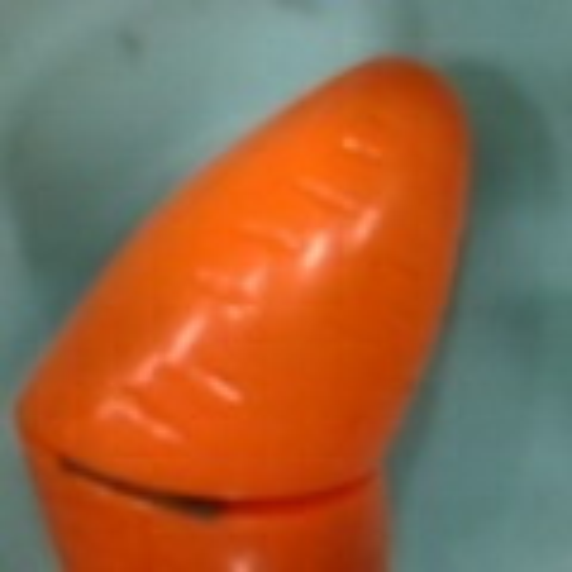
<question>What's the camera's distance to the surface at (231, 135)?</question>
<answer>Roughly 85 mm</answer>
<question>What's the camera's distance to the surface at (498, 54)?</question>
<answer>Roughly 83 mm</answer>
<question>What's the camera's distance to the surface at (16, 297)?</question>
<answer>Roughly 88 mm</answer>
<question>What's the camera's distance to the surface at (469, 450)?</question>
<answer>Roughly 105 mm</answer>
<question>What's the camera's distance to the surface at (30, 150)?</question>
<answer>Roughly 85 mm</answer>
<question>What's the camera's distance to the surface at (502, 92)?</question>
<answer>Roughly 85 mm</answer>
